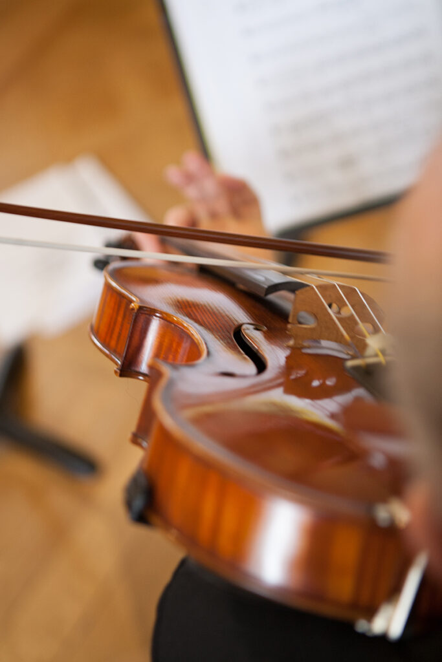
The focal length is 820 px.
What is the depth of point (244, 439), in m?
0.299
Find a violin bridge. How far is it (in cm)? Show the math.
Pixel: (334, 317)
Edge pixels: (290, 313), (381, 320)
Span in the image = √((381 − 290)² + (320 − 313)²) = 91 px
Physical span ≈ 4.2 cm
Depth = focal length × physical span / span in the image = 820 × 4.2 / 91 = 37.8 cm
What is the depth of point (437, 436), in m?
0.256
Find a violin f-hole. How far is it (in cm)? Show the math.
Pixel: (250, 346)
Edge pixels: (241, 325), (263, 372)
Span in the image = √((263 − 241)² + (372 − 325)²) = 52 px
Physical span ≈ 2.5 cm
Depth = focal length × physical span / span in the image = 820 × 2.5 / 52 = 39.4 cm
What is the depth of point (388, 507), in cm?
27.7
